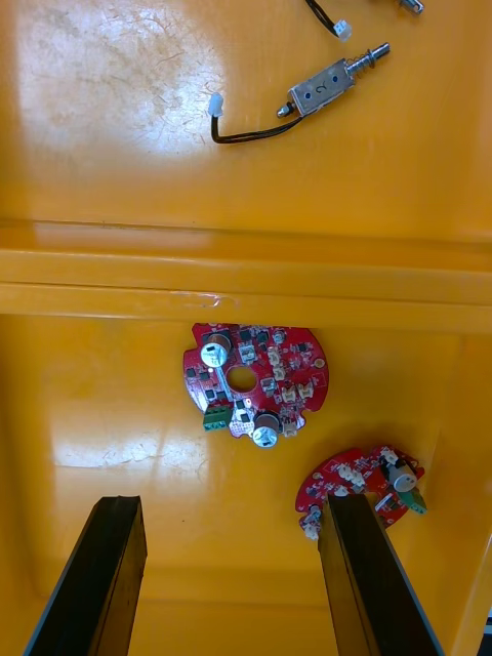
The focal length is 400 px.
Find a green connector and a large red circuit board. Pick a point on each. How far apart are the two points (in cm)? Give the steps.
Green connector: at (215, 417), depth ≈ 25.7 cm
Large red circuit board: at (299, 359), depth ≈ 24.5 cm
Gap across the image ≈ 6.4 cm
Depth gap = 25.7 - 24.5 = 1.2 cm
Distance = √(gap across the image² + depth gap²) = √(6.4² + 1.2²) = 6.5 cm
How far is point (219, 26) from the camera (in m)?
0.201
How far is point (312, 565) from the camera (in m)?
0.317
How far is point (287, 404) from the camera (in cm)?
25.7
